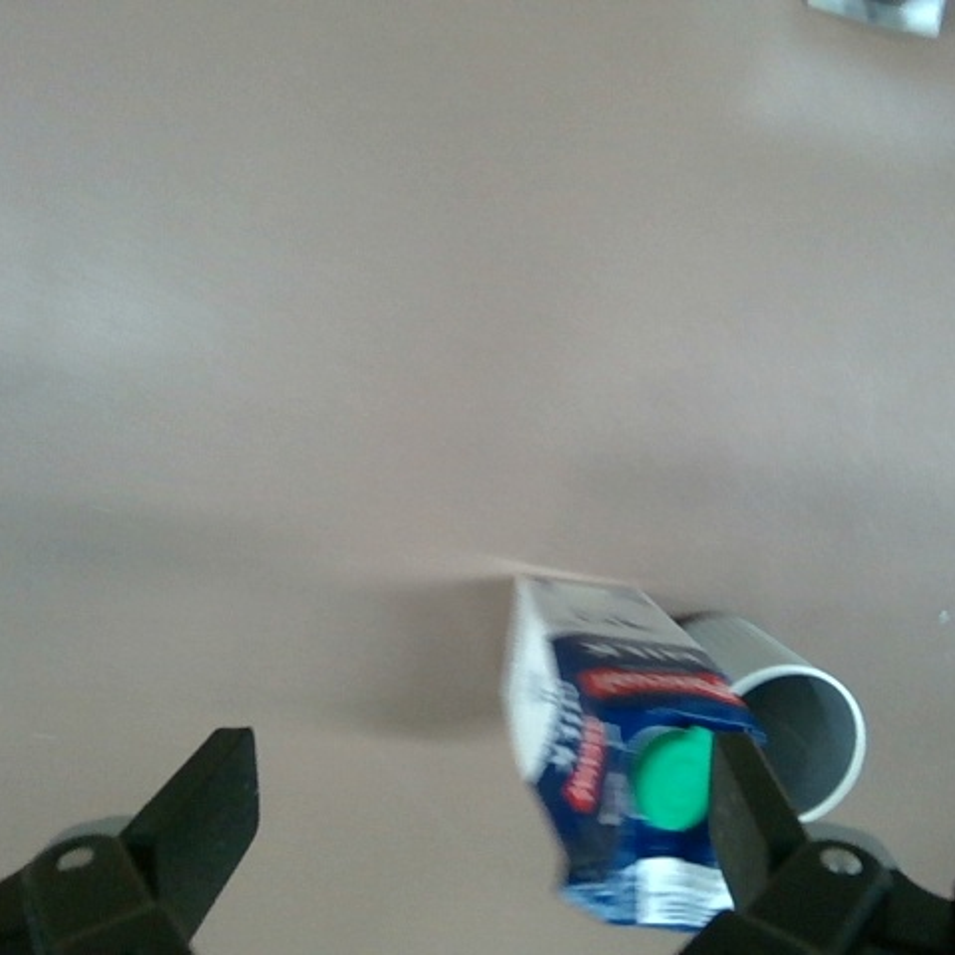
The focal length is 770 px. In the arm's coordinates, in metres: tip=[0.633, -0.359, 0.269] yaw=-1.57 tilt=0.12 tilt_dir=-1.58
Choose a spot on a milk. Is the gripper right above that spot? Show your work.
Milk: at (621, 776)
Spot straight below the gripper: (454, 555)
Gap right in the picture: about 0.051 m
Gap up in the picture: about -0.046 m
Picture right, in the arm's axes = (cos(yaw), sin(yaw)) = (cos(-1.57), sin(-1.57)) = (0.001, -1.000)
Picture up, in the arm's axes = (-sin(yaw), cos(yaw)) = (1.000, 0.001)
Move = gap right * picture right + gap up * picture up = 0.051 * (0.001, -1.000) + (-0.046) * (1.000, 0.001) = (-0.046, -0.051) m
Target = tip + move = (0.633, -0.359) + (-0.046, -0.051) = (0.587, -0.410) m
Length of the move = sqrt((-0.046)^2 + (-0.051)^2) = 0.069 m
Lined up (within 0.02 m)? 0.069 >= 0.02, so no
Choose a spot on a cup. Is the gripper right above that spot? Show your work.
Cup: at (794, 699)
Spot straight below the gripper: (454, 555)
Gap right in the picture: about 0.182 m
Gap up in the picture: about -0.081 m
Picture right, in the arm's axes = (cos(yaw), sin(yaw)) = (cos(-1.57), sin(-1.57)) = (0.001, -1.000)
Picture up, in the arm's axes = (-sin(yaw), cos(yaw)) = (1.000, 0.001)
Move = gap right * picture right + gap up * picture up = 0.182 * (0.001, -1.000) + (-0.081) * (1.000, 0.001) = (-0.081, -0.182) m
Target = tip + move = (0.633, -0.359) + (-0.081, -0.182) = (0.552, -0.541) m
Length of the move = sqrt((-0.081)^2 + (-0.182)^2) = 0.199 m
Lined up (within 0.02 m)? 0.199 >= 0.02, so no
